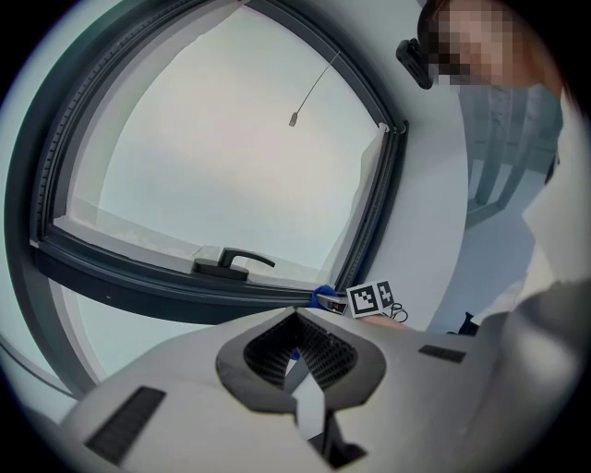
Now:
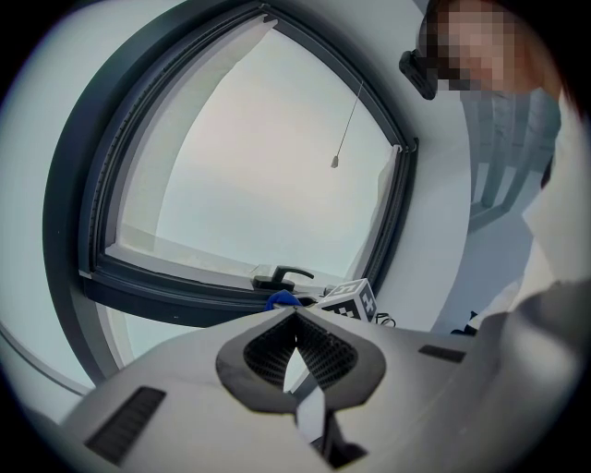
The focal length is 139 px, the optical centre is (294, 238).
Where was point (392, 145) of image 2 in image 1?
[378, 124]
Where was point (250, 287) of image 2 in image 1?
[188, 271]
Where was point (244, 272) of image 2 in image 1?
[186, 253]
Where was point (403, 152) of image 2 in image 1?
[390, 133]
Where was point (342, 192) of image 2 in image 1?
[313, 166]
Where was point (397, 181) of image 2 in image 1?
[383, 163]
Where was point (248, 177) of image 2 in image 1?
[193, 142]
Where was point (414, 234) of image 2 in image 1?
[402, 221]
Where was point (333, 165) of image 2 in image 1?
[292, 123]
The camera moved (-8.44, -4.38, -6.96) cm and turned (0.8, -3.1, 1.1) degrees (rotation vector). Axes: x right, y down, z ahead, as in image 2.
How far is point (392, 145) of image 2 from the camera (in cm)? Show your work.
Match in image 1: (378, 124)
Lens distortion: too large to triangulate
Estimated depth ~ 50.9 cm
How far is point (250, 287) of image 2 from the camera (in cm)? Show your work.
Match in image 1: (188, 271)
Lens distortion: too large to triangulate
Estimated depth ~ 30.3 cm
